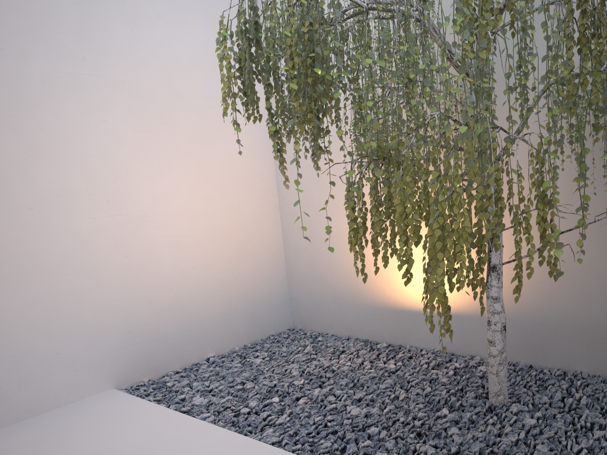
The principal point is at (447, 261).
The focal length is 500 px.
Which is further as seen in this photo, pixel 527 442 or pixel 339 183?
pixel 339 183

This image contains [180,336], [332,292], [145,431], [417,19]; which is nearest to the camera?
[417,19]

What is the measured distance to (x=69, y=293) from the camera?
306 centimetres

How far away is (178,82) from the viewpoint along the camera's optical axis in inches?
140

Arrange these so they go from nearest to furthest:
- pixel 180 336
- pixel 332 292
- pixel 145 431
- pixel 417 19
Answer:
pixel 417 19 → pixel 145 431 → pixel 180 336 → pixel 332 292

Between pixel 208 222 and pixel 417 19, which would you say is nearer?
pixel 417 19

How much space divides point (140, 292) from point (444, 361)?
2.14 metres

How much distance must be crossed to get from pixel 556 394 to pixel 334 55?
80.4 inches

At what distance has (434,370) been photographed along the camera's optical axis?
3.23 meters

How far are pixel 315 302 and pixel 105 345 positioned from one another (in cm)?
152

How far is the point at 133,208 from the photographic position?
3345 mm

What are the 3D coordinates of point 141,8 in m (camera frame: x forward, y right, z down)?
(3.33, -2.05, -1.69)

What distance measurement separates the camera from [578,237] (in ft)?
9.57

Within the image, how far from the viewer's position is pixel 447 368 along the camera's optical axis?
3.29m

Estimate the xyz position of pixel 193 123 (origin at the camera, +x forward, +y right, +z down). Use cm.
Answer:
(366, -186, -101)

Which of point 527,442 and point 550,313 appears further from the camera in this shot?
point 550,313

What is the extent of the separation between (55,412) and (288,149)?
2387 mm

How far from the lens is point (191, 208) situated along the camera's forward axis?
3.68 meters

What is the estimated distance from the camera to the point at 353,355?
3.68 metres

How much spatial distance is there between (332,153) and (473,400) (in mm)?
2216

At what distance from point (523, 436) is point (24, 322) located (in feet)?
9.51

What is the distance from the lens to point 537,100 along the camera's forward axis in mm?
2102

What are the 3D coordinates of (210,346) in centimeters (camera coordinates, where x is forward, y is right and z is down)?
(385, -179, 66)
